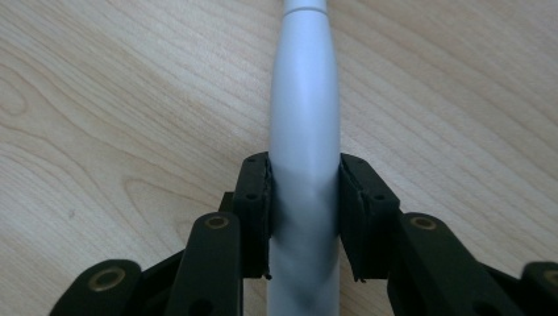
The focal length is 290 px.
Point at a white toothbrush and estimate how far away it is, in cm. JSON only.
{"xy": [303, 152], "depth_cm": 8.8}
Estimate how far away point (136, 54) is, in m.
0.121
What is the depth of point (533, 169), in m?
0.117
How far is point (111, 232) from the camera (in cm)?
12.0
